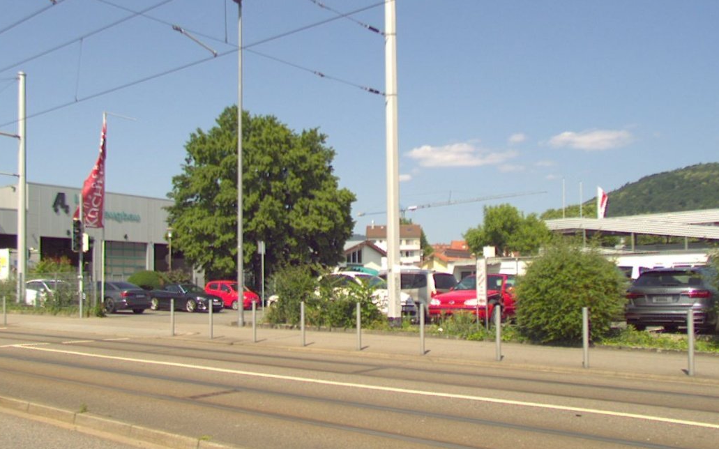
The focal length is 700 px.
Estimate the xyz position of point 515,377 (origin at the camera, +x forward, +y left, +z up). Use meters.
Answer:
(9.84, -2.17, -2.08)

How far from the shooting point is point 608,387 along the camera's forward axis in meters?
9.10

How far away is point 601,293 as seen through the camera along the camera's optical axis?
13478 mm

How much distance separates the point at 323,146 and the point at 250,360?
119ft

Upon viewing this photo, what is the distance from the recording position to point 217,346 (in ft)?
49.9

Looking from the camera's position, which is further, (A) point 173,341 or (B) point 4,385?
(A) point 173,341

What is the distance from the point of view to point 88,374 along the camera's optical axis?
9.96 meters

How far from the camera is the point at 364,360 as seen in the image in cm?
1247

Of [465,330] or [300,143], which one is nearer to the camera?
[465,330]

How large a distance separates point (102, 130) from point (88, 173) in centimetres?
198

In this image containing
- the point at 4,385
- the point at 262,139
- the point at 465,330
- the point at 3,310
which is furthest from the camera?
the point at 262,139

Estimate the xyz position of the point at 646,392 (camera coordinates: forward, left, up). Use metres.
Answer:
(8.60, -3.45, -1.97)

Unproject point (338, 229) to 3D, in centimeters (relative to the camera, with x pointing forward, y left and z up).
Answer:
(4227, 132, -29)

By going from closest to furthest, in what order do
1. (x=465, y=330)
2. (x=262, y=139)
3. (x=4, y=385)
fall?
(x=4, y=385) → (x=465, y=330) → (x=262, y=139)

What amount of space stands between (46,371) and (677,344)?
11140 millimetres

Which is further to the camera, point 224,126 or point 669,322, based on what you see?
point 224,126

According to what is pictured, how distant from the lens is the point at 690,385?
9406 millimetres

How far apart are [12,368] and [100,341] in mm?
5335

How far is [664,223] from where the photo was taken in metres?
74.9

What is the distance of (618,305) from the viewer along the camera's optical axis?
44.7 ft

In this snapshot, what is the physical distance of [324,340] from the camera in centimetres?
1576

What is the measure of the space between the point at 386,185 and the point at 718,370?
854 cm

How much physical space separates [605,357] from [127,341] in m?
10.8
